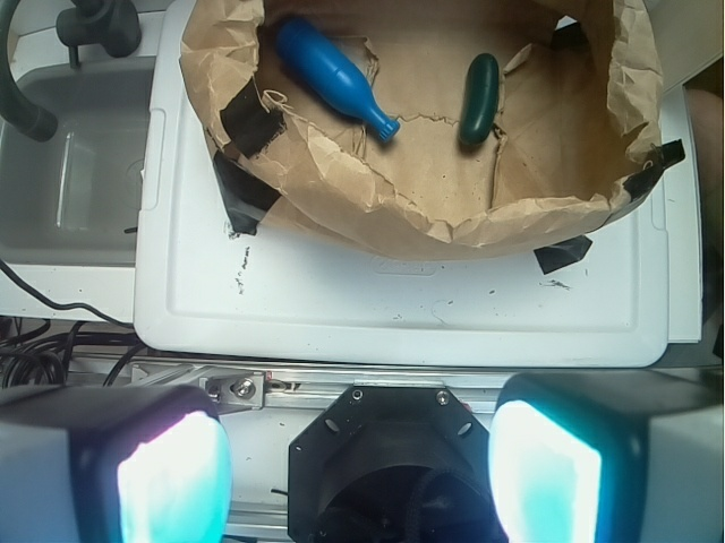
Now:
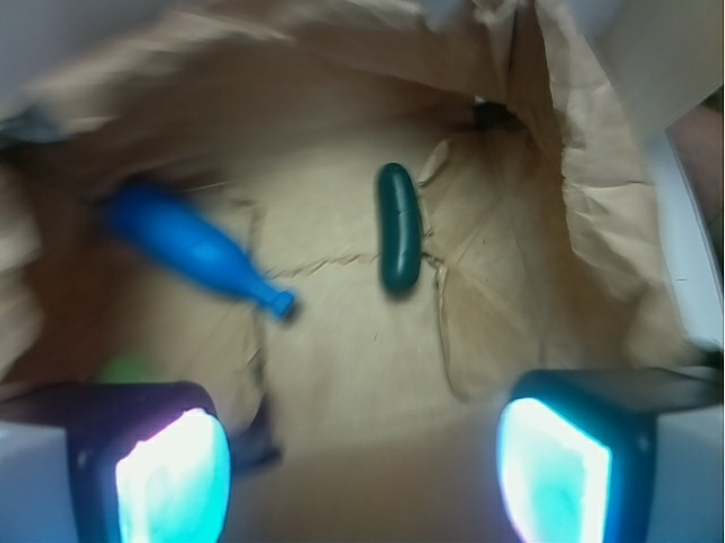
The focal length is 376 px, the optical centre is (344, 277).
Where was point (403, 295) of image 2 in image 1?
[470, 153]
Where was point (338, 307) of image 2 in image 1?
[422, 148]
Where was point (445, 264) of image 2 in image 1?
[507, 136]
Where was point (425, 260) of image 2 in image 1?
[492, 130]
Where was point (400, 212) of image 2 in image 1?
[485, 88]
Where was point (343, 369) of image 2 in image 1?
[417, 192]
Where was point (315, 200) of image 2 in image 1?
[422, 70]
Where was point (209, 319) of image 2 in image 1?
[327, 133]
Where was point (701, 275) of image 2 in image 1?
[685, 200]
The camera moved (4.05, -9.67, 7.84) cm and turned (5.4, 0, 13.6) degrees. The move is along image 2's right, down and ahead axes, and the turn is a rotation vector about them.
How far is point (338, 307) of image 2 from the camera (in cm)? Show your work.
Same point in image 1: (422, 148)
Lens distortion: small
Corrected for the turn = (422, 148) rotated by (-5.4, 0, -13.6) degrees = (392, 172)
Parallax in y = 172 - 307 = -135 px
Pixels from centre = 172 - 277 = -105 px
Depth = (focal length * move down - pixels from centre * move ahead) / parallax = (376 * (-9.67) - (-105) * 7.84) / (-135) = (-3635.92 - (-823.2)) / (-135) = -2812.72 / (-135) = 20.8 cm
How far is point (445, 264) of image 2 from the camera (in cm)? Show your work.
Same point in image 1: (507, 136)
Lens distortion: small
Corrected for the turn = (507, 136) rotated by (-5.4, 0, -13.6) degrees = (469, 142)
Parallax in y = 142 - 264 = -122 px
Pixels from centre = 142 - 277 = -135 px
Depth = (focal length * move down - pixels from centre * move ahead) / parallax = (376 * (-9.67) - (-135) * 7.84) / (-122) = (-3635.92 - (-1058.4)) / (-122) = -2577.52 / (-122) = 21.1 cm
